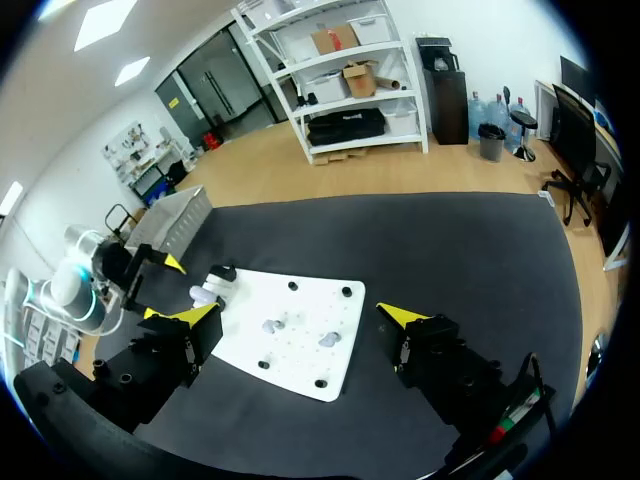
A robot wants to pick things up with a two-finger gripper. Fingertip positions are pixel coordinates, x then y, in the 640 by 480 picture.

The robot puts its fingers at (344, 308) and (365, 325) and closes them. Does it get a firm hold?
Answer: No

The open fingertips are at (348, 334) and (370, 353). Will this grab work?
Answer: No

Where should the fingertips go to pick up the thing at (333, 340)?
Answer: [[324, 335], [344, 353]]

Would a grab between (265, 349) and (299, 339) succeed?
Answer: No

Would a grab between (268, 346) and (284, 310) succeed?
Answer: Yes

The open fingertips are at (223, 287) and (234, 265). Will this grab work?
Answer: Yes

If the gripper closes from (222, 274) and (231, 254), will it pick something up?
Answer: No

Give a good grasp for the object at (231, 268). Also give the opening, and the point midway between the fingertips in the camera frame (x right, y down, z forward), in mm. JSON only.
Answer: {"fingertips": [[209, 278], [246, 272]], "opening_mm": 89, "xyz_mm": [-145, 78, 363]}

